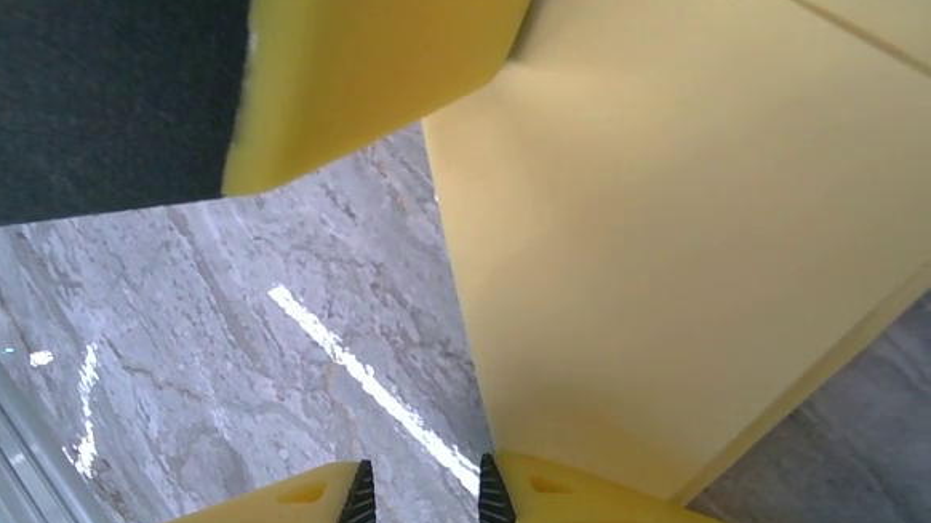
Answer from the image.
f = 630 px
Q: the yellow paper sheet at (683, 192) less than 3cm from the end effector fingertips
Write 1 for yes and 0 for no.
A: 0
